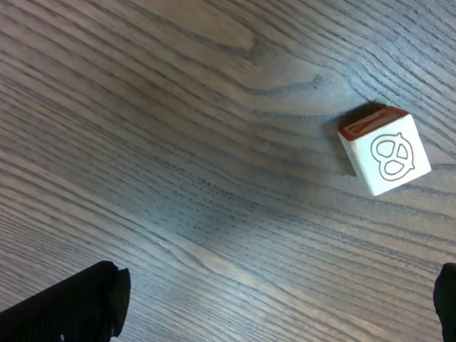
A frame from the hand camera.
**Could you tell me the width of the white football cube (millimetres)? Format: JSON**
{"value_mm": 32}

